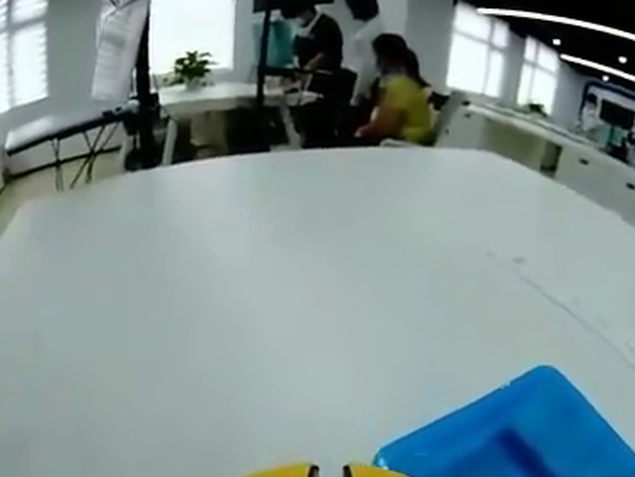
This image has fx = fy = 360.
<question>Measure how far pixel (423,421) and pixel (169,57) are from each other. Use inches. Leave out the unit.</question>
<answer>168.4</answer>
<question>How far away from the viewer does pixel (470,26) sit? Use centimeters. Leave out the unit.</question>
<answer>401.1</answer>
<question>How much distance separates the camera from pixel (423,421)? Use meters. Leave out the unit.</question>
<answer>0.186</answer>
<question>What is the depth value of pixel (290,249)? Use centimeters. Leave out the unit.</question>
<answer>35.6</answer>
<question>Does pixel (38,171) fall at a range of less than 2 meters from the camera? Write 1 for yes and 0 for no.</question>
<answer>0</answer>
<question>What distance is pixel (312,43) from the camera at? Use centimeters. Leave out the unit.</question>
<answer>214.0</answer>
